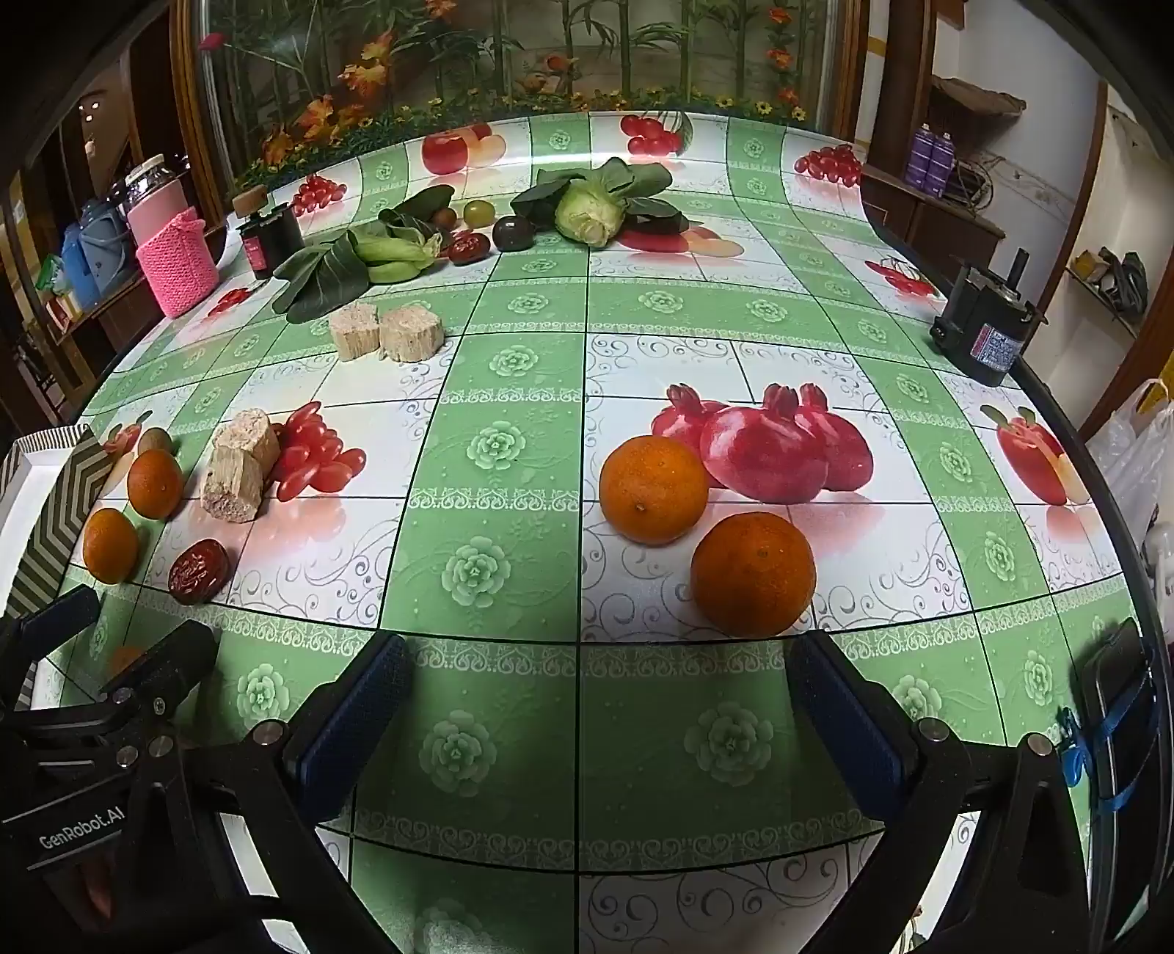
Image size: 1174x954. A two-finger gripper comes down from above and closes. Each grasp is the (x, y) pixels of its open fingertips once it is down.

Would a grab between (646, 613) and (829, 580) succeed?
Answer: Yes

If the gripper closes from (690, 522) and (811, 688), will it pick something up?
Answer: No

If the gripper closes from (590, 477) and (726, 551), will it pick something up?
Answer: No

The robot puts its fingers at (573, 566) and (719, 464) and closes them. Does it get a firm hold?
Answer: Yes

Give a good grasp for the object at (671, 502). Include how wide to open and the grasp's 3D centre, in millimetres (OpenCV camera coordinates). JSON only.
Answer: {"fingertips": [[567, 547], [719, 468]], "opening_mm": 56, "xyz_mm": [15, 0, 133]}

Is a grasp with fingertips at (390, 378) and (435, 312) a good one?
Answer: Yes

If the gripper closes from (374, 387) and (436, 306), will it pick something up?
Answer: Yes

